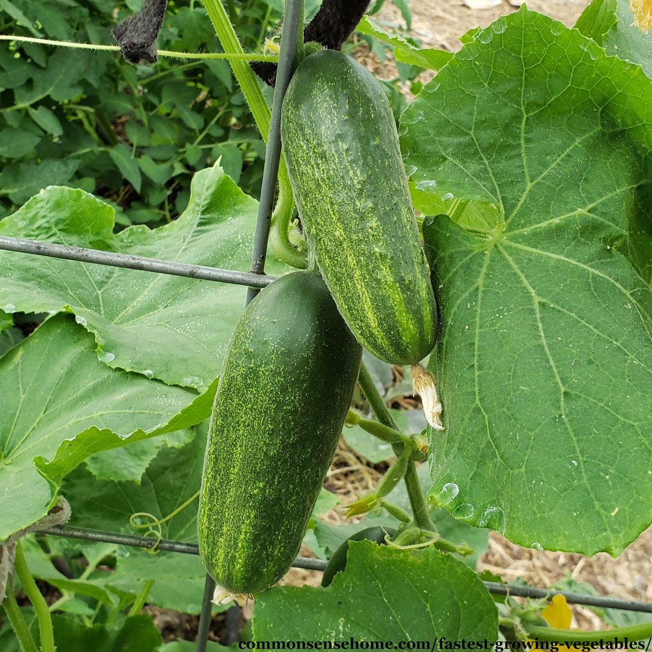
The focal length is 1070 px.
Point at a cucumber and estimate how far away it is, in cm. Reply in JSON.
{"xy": [274, 431], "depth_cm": 38.8}
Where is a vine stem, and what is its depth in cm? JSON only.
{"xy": [411, 466], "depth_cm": 46.5}
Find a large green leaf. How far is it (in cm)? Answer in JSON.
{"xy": [382, 602], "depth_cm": 42.7}
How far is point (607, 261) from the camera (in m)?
0.399
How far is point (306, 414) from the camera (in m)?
0.390
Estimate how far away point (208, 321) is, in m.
0.531
